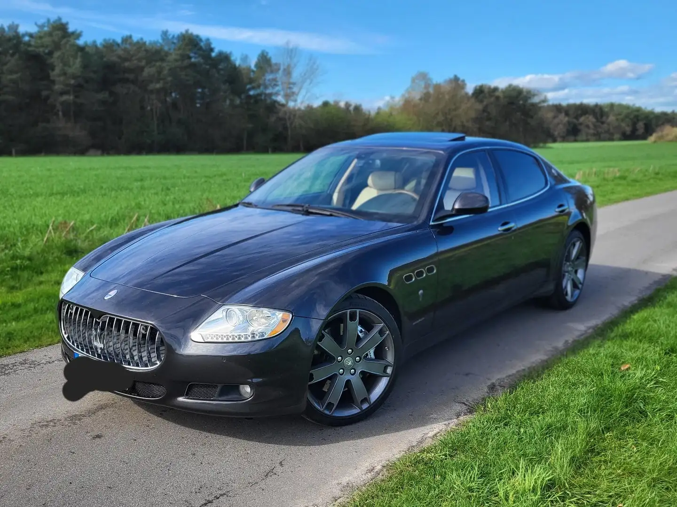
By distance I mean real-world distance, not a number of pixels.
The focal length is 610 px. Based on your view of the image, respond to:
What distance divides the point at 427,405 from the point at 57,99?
7840 cm

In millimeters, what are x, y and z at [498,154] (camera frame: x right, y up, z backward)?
(1359, 842, -5191)

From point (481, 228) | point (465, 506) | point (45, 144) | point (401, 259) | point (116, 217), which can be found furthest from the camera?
point (45, 144)

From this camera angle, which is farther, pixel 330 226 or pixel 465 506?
pixel 330 226

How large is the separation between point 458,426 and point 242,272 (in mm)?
1498

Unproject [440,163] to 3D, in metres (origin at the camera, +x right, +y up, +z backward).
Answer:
(0.75, 0.67, -4.52)

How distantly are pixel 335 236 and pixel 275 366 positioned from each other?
42.9 inches

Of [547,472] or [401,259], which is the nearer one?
[547,472]

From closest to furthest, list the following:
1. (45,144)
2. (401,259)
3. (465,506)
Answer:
(465,506)
(401,259)
(45,144)

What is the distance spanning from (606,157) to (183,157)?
42.4 metres

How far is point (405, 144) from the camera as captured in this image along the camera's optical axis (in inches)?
193

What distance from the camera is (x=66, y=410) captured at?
3.69 m

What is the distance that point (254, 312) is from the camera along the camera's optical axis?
3078 millimetres

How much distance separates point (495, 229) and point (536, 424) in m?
1.78

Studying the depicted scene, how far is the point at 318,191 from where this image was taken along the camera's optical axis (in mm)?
4805

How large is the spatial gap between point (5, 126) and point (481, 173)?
72706 mm

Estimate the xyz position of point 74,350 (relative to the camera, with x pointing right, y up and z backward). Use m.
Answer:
(-1.49, -0.55, -3.43)

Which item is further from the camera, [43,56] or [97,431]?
[43,56]

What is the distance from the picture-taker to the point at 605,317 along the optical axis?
18.7 feet

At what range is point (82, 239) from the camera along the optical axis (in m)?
8.64

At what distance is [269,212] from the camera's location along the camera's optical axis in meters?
4.57

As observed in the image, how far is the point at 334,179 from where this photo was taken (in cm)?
486

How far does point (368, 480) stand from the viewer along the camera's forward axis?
2932 millimetres
